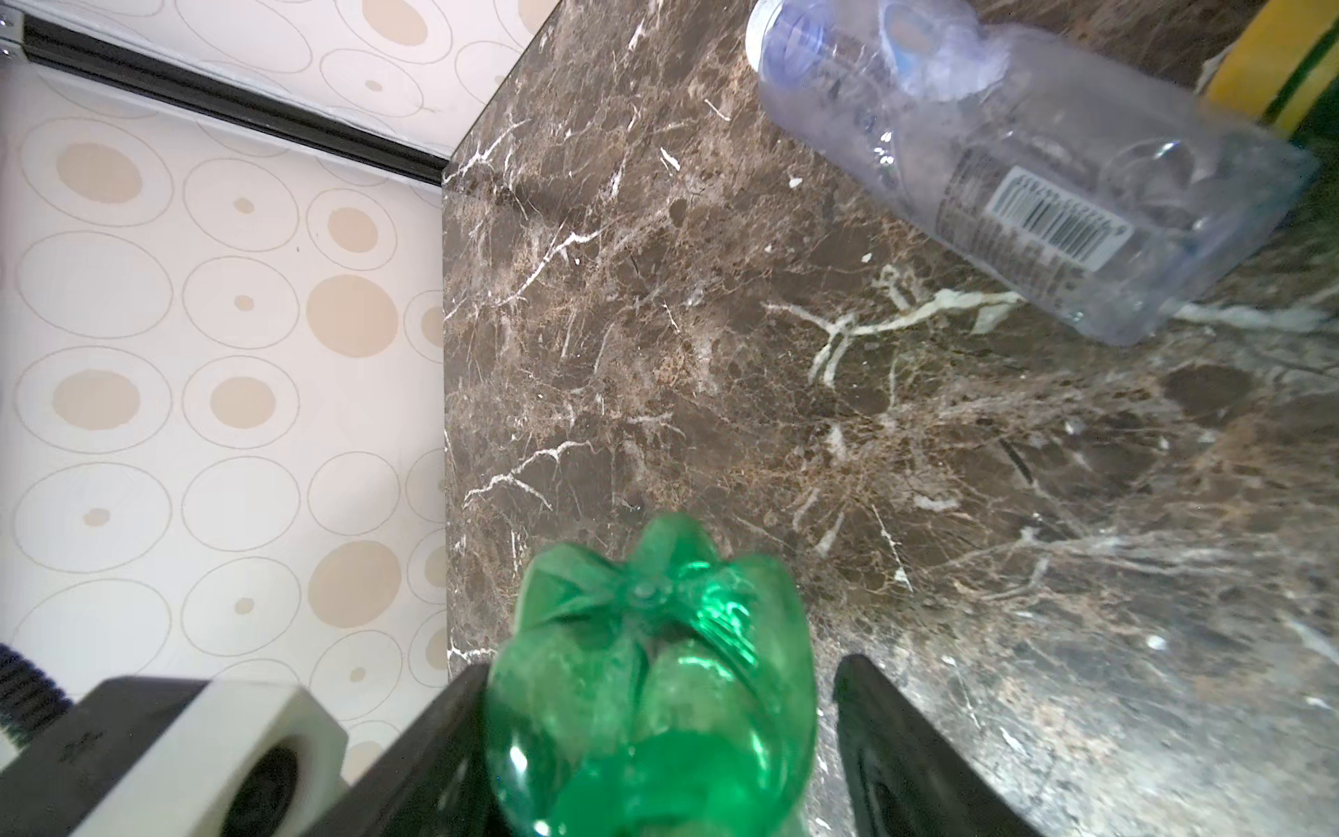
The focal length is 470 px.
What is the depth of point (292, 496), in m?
0.583
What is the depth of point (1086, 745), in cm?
15.0
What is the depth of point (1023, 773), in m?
0.162
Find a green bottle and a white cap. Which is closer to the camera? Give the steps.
Green bottle: pixel (602, 771), depth ~ 7.4 cm
White cap: pixel (750, 42), depth ~ 20.5 cm
Depths: 7.4 < 20.5
Closer to the camera: green bottle
